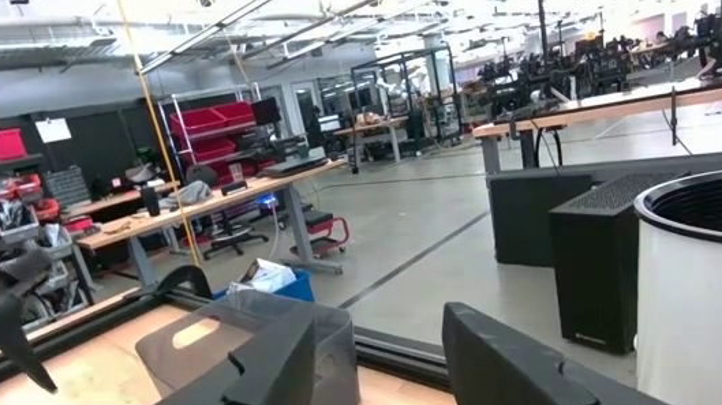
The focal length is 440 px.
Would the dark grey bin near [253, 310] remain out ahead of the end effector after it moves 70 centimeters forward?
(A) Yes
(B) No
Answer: (B) No
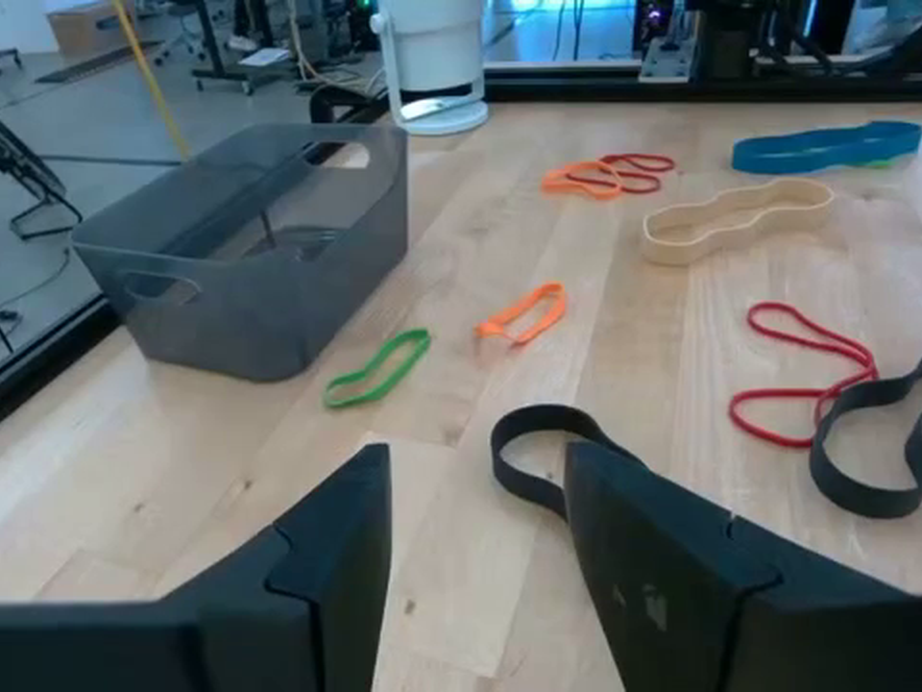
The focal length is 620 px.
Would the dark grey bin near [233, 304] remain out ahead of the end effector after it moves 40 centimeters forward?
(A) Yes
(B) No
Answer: (B) No
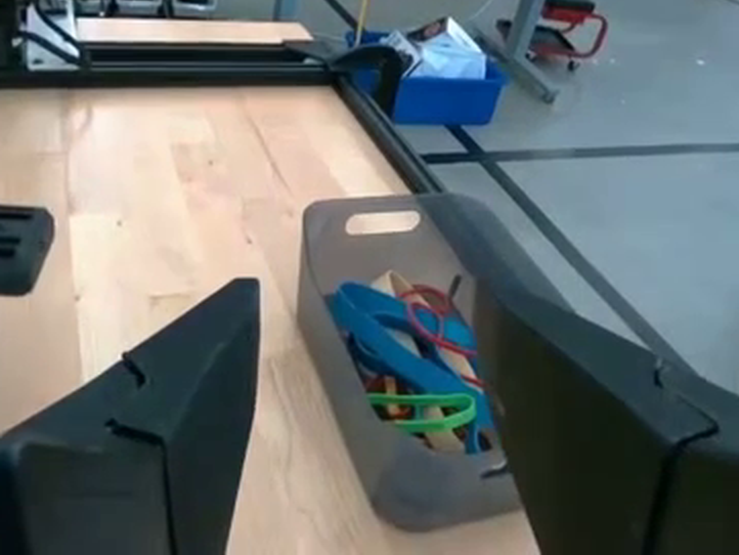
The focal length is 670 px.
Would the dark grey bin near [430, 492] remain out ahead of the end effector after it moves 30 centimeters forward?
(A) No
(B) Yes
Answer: (A) No
